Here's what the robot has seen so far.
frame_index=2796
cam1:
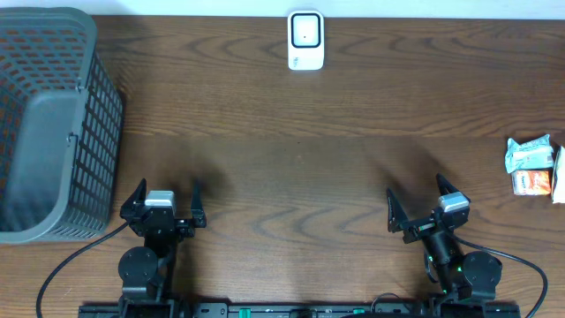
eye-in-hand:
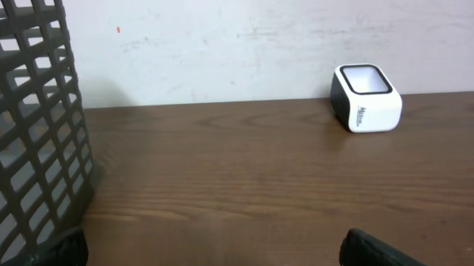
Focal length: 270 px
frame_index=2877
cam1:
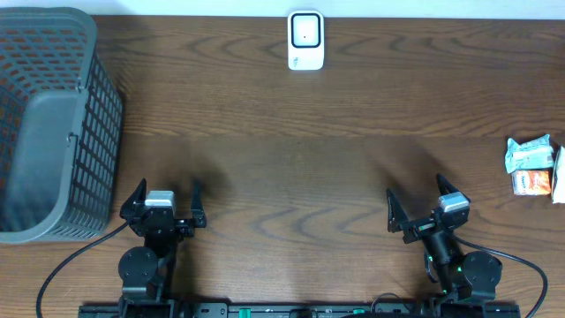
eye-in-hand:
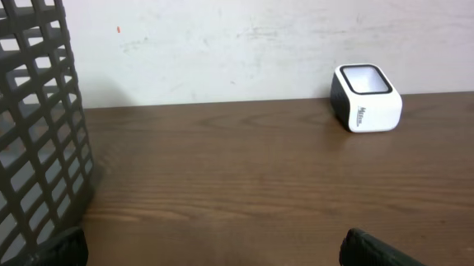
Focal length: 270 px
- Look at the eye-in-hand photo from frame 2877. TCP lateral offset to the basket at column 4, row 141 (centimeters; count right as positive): -14
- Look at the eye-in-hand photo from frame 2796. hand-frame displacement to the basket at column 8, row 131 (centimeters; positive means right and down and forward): (-14, +0, +10)
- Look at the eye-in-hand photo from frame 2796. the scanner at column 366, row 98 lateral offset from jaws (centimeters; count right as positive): +26
